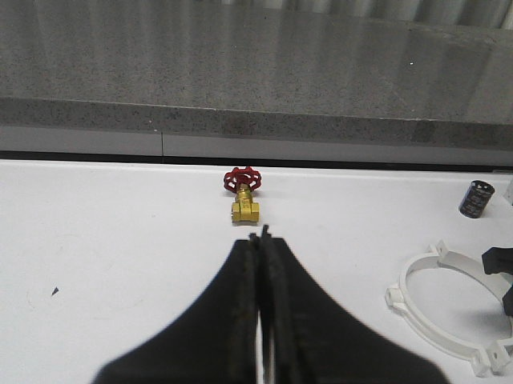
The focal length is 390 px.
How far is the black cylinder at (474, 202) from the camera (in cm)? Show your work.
Actual size ≈ 5.2 cm
Edges: (468, 216), (485, 182)
Apparent size = sqrt((485 - 468)^2 + (216 - 182)^2) = 38 px
Distance from the camera = focal length * actual size / apparent size = 390 * 5.2 / 38 = 53.4 cm
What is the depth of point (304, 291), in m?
0.088
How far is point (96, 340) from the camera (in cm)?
35.6
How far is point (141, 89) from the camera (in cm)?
57.1
